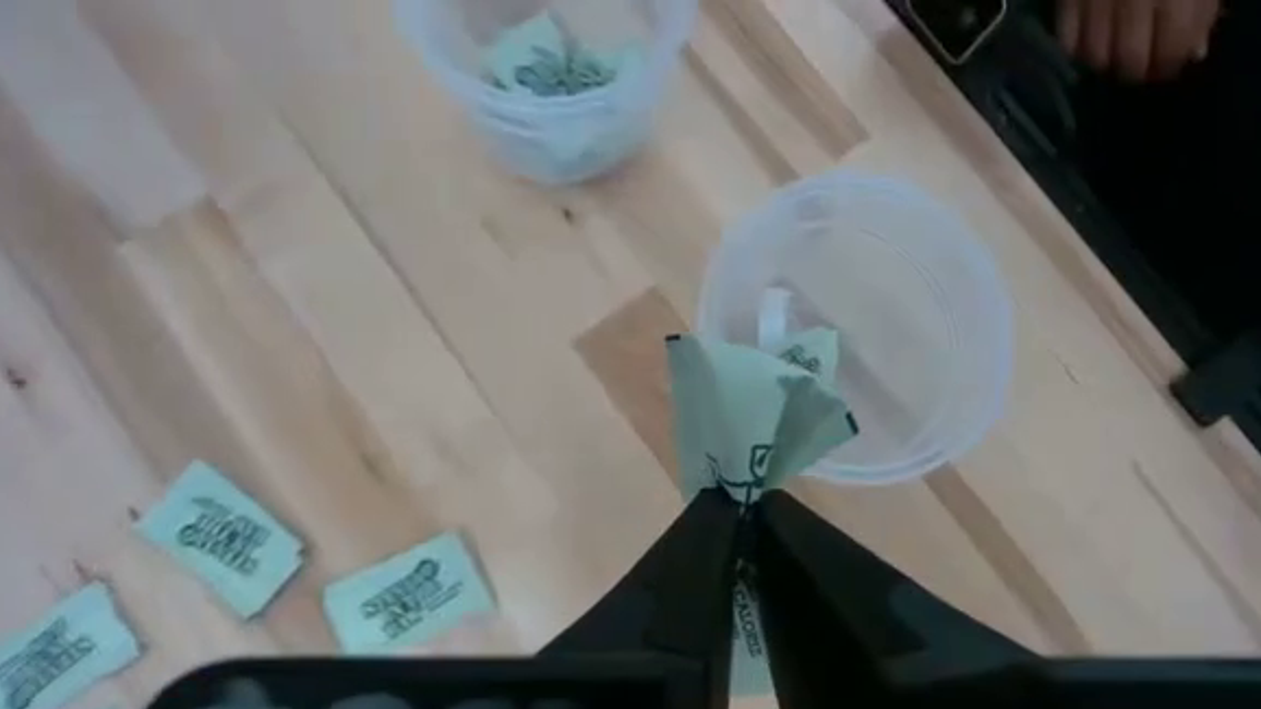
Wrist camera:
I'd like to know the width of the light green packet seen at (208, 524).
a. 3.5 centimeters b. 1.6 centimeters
a. 3.5 centimeters

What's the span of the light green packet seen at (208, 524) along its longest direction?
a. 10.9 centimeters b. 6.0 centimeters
b. 6.0 centimeters

